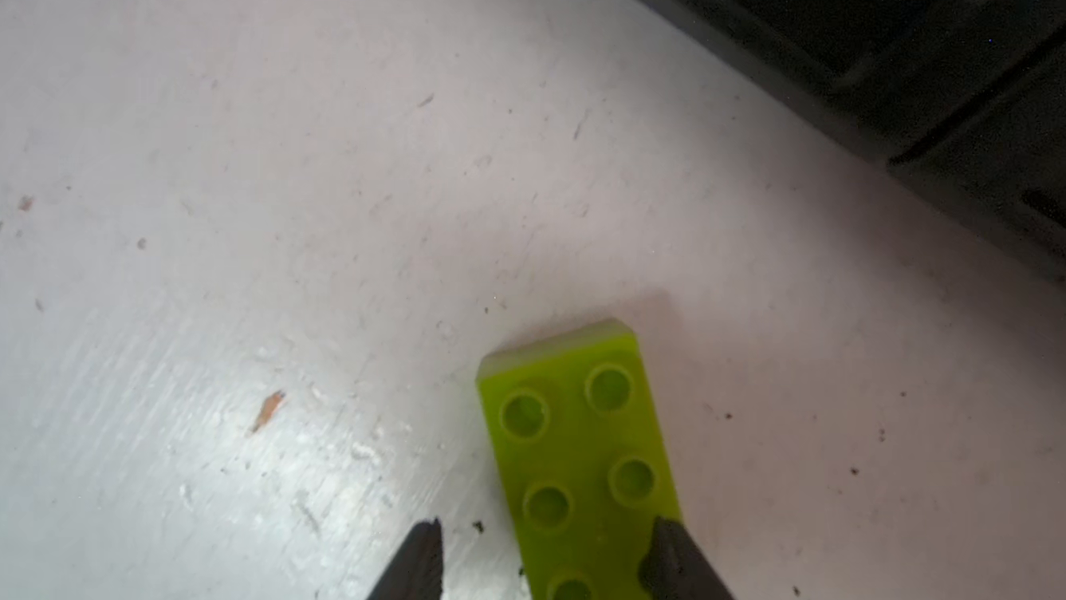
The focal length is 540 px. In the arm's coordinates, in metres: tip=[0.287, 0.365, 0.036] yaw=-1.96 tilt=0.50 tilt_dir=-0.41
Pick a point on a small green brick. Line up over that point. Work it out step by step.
Small green brick: pixel (566, 397)
Spot straight below the gripper: (532, 541)
Offset right in the picture ≈ 0.006 m
Offset up in the picture ≈ 0.024 m
Picture right, in the arm's axes = (cos(yaw), sin(yaw)) = (cos(-1.96), sin(-1.96)) = (-0.379, -0.925)
Picture up, in the arm's axes = (-sin(yaw), cos(yaw)) = (0.925, -0.379)
Move = offset right × picture right + offset up × picture up = 0.006 × (-0.379, -0.925) + 0.024 × (0.925, -0.379) = (0.020, -0.015) m
Goal = tip + move = (0.287, 0.365) + (0.020, -0.015) = (0.307, 0.350) m
Distance to move = √(0.020² + (-0.015)²) = 0.025 m
Lined up before moving (within 0.02 m)? 0.025 ≥ 0.02, so no
